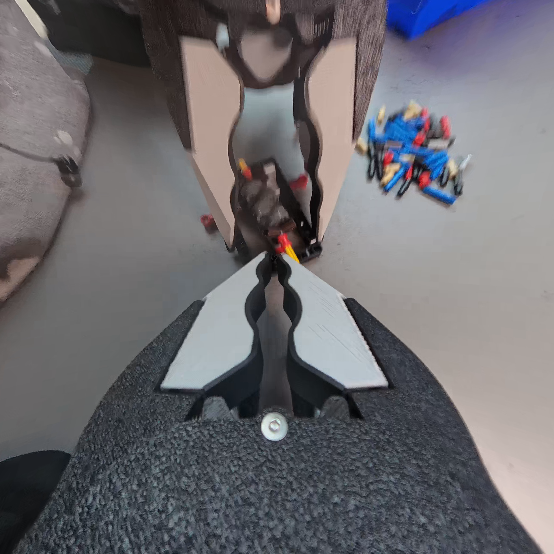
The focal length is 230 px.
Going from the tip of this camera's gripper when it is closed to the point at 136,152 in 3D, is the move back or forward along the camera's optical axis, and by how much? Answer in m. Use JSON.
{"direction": "forward", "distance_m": 0.052}

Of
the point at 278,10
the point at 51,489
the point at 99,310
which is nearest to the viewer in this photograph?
the point at 278,10

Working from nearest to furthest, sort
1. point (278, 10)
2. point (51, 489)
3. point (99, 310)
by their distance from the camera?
point (278, 10) → point (51, 489) → point (99, 310)

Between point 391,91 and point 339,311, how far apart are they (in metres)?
0.243

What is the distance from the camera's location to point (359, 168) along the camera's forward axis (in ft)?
0.638

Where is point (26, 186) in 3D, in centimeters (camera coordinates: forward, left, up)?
(16.4, 17.8, 6.4)

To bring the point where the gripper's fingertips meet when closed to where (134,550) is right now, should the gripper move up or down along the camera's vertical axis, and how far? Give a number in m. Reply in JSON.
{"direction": "down", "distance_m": 0.057}

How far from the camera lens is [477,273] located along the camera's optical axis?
0.164 m

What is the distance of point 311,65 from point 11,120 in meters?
0.211

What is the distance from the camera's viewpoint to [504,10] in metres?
0.251

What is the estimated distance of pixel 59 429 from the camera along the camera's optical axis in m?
0.140

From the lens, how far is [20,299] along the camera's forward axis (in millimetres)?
166

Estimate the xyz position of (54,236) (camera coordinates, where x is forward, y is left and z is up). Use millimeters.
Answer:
(182, 174, 32)

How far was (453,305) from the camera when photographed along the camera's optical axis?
157 mm

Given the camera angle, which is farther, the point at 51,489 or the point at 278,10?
the point at 51,489

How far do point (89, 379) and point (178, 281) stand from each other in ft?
0.267

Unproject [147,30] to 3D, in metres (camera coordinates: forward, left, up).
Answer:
(0.092, 0.051, 0.098)

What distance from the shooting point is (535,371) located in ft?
0.470

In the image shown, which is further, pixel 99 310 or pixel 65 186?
pixel 65 186

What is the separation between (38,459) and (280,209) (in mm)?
197

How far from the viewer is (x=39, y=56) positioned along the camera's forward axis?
184 millimetres

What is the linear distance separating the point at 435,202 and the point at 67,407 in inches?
11.49

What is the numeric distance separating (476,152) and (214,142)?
21.7cm

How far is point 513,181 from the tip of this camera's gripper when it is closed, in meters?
0.202

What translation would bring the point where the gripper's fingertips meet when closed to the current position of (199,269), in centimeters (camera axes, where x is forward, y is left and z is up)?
(1.8, 5.7, -0.9)

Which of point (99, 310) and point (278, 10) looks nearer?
point (278, 10)

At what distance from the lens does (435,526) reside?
0.039m
